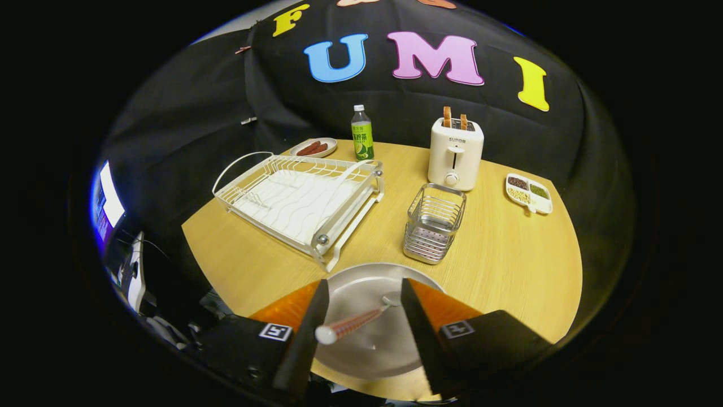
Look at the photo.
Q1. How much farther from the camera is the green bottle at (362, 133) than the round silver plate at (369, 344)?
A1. approximately 11.8 inches

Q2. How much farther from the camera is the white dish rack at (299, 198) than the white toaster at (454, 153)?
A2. approximately 3.1 inches

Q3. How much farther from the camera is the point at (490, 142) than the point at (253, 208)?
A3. approximately 5.5 inches

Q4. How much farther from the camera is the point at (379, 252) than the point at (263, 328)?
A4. approximately 9.3 inches

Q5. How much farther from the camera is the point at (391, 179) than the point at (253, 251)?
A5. approximately 6.2 inches

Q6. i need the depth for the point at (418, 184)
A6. approximately 17.4 inches

